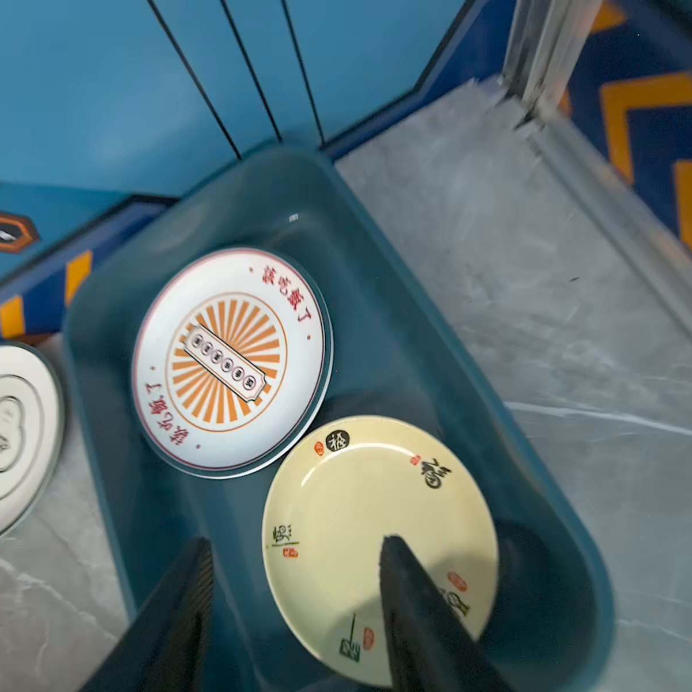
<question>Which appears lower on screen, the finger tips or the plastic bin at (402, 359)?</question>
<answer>the finger tips</answer>
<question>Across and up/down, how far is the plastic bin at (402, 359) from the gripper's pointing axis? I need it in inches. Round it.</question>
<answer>3 right / 2 down</answer>
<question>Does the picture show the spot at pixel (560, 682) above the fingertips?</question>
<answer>no</answer>
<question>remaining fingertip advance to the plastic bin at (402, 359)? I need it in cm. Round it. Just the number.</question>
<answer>20</answer>
